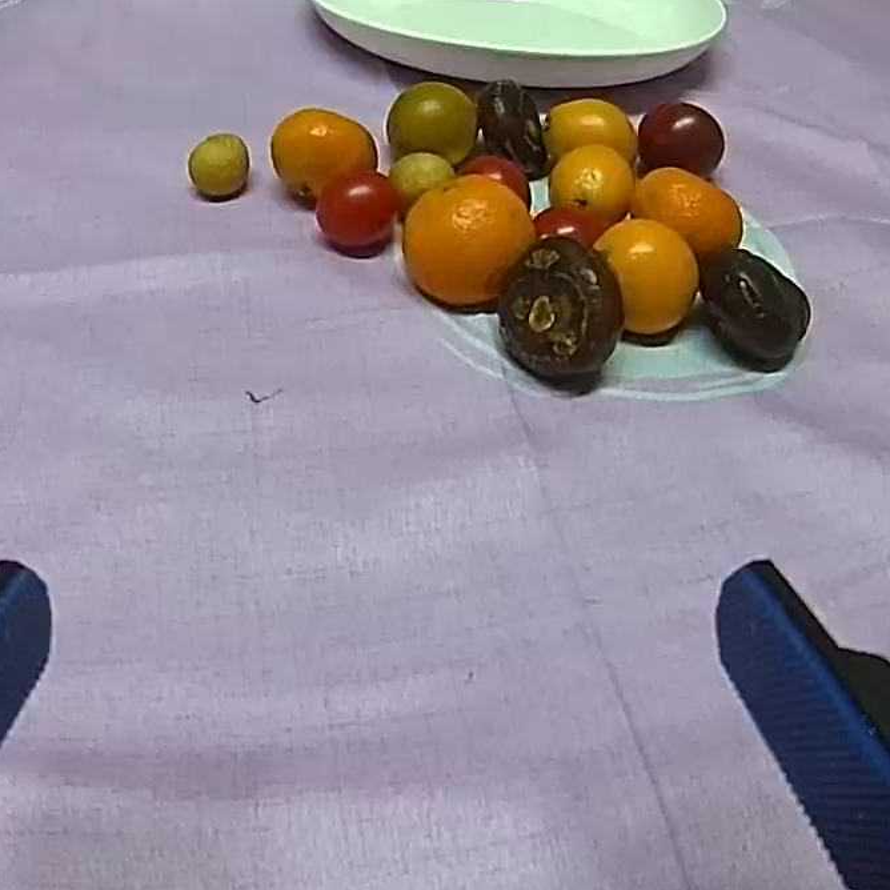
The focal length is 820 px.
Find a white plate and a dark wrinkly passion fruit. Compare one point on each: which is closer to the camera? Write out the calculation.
White plate: pixel (480, 5), depth ≈ 50.1 cm
Dark wrinkly passion fruit: pixel (561, 307), depth ≈ 24.4 cm
Depths: 24.4 < 50.1
Closer: dark wrinkly passion fruit
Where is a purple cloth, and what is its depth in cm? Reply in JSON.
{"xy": [383, 841], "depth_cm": 15.0}
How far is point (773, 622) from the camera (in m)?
0.089
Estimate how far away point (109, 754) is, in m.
0.164
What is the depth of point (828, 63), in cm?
45.7
